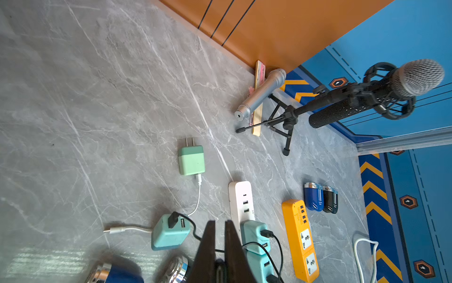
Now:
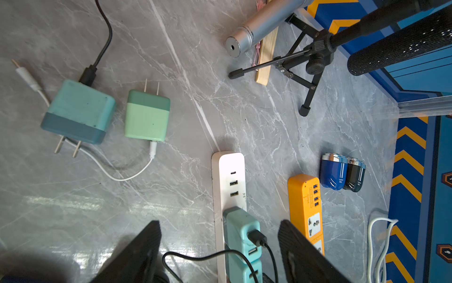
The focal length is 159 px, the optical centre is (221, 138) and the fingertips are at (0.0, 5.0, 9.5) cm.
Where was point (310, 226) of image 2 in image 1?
[303, 239]
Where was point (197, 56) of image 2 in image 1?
[216, 120]
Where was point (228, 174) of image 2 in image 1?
[241, 196]
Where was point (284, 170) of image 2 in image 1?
[278, 196]
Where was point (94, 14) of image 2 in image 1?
[164, 102]
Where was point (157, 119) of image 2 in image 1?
[200, 160]
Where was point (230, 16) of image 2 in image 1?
[234, 96]
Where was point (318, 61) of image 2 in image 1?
[289, 123]
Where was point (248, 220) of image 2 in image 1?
[259, 224]
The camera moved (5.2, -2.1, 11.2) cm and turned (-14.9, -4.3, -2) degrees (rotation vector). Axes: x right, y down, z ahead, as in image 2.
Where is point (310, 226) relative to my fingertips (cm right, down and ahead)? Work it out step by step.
Match in image 1: (303, 239)
Lens distortion: small
Without the rotation = (303, 239) rotated by (14.9, 4.3, 2) degrees = (305, 193)
Disparity in y = 193 - 226 = -33 px
Pixels from centre = 193 - 138 = 55 px
Depth = (focal length * move down - pixels from centre * move ahead) / disparity = (159 * (-2.1) - 55 * 11.2) / (-33) = (-333.9 - 616) / (-33) = -949.9 / (-33) = 28.8 cm
Right of the camera ~ 16.4 cm
Down from the camera ~ 14.9 cm
From the fingertips = (right, down, depth) - fingertips = (16.4, 14.9, 28.8) - (0.0, 5.0, 9.5) = (16.4, 9.9, 19.3) cm
Would the fingertips close on that exact spot? no
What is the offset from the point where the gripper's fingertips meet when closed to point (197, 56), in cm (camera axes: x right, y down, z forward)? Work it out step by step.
Match in image 1: (216, 120)
Lens distortion: small
Without the rotation = (216, 120) rotated by (14.9, 4.3, 2) degrees = (230, 76)
Disparity in x = 230 - 197 = 33 px
Pixels from centre = 230 - 221 = 9 px
Depth = (focal length * move right - pixels from centre * move ahead) / disparity = (159 * 5.2 - 9 * 11.2) / 33 = (826.8 - 100.8) / 33 = 726 / 33 = 22.0 cm
Right of the camera ~ -3.3 cm
Down from the camera ~ -10.8 cm
From the fingertips = (right, down, depth) - fingertips = (-3.3, -10.8, 22.0) - (0.0, 5.0, 9.5) = (-3.3, -15.8, 12.5) cm
Would the fingertips close on that exact spot? no
